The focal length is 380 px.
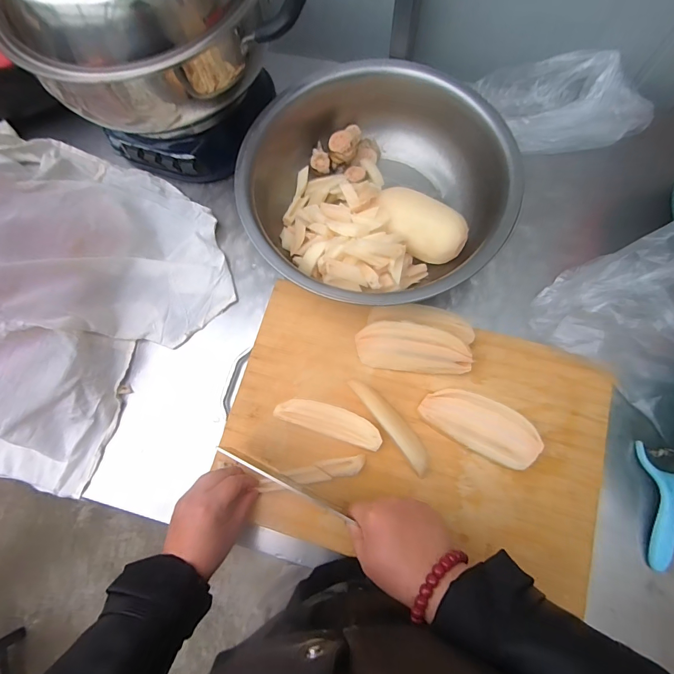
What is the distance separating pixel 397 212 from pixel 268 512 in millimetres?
442

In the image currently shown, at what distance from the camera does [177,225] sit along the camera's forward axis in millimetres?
607

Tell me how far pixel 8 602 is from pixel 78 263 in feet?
4.357

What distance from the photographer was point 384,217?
541mm

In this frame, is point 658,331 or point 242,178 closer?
point 658,331

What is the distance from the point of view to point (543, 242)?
0.572 meters

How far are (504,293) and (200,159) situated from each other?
506 mm

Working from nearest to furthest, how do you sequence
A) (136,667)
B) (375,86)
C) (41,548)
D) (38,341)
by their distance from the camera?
(136,667)
(38,341)
(375,86)
(41,548)

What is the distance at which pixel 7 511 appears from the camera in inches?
50.49

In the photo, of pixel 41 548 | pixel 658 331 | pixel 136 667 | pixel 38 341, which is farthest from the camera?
pixel 41 548

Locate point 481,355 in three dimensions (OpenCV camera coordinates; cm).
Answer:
(19.8, 2.6, 52.4)

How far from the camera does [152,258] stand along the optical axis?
592 millimetres

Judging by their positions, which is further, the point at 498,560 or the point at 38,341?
the point at 38,341

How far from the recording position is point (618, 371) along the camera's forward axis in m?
0.476

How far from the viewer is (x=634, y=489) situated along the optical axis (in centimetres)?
49.1

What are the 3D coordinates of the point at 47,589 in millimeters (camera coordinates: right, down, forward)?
(-907, 790, 1201)

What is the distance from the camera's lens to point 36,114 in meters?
0.677

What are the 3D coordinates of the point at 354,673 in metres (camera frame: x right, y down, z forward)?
(0.010, 0.199, 0.226)

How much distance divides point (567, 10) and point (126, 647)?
1.100m

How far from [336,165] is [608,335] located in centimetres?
45.7

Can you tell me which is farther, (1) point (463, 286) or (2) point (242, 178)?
(1) point (463, 286)

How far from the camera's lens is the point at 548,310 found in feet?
1.682

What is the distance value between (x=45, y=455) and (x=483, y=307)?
647 mm
